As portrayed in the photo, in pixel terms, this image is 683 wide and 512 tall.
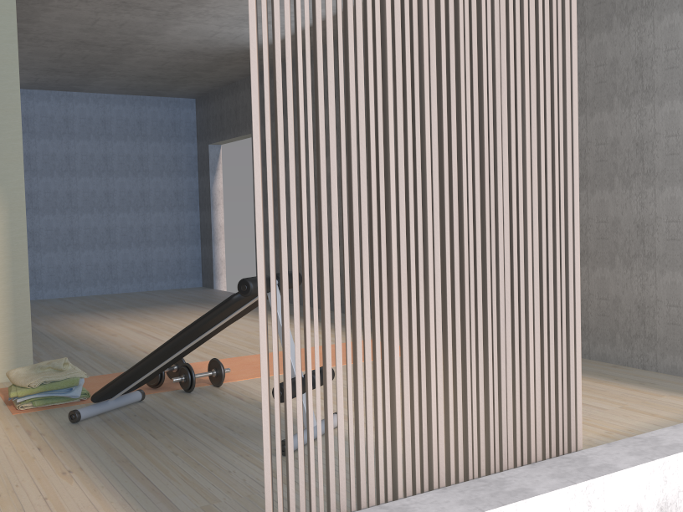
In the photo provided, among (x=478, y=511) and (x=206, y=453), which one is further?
(x=206, y=453)

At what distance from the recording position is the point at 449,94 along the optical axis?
2050mm

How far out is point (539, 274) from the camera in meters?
2.27

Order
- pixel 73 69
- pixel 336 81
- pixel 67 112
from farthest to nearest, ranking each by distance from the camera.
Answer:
pixel 67 112 → pixel 73 69 → pixel 336 81

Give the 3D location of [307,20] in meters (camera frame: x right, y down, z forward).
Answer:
(-0.08, -0.57, 1.79)

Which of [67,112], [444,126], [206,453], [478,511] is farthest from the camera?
[67,112]

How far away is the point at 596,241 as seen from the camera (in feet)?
16.0

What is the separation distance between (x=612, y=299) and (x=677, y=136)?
1.09 meters

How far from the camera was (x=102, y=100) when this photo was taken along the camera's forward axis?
1010cm

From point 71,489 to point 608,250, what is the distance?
11.5 feet

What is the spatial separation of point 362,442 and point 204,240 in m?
9.13

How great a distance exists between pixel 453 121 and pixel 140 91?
28.8 ft

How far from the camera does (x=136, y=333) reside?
6.62 m

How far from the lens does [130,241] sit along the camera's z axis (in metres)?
10.4

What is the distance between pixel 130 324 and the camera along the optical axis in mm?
7219

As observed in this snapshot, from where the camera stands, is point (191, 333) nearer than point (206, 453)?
No

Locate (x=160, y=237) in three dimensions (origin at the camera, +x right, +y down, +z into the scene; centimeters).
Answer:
(-260, -27, 1060)

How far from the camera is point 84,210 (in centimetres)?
1003

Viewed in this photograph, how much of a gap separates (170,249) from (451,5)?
912 centimetres

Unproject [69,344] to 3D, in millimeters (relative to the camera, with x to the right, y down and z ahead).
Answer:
(-2258, 734, 6126)

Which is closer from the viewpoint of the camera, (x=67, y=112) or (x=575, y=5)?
(x=575, y=5)

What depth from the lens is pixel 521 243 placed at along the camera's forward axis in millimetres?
2189

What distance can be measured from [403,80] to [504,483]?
113cm
